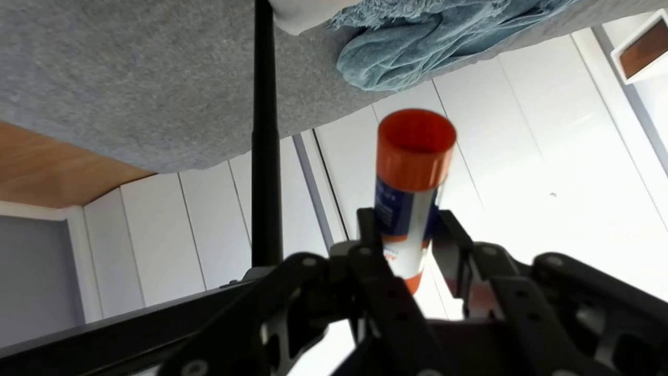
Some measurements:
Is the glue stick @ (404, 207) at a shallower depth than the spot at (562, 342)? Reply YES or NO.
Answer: NO
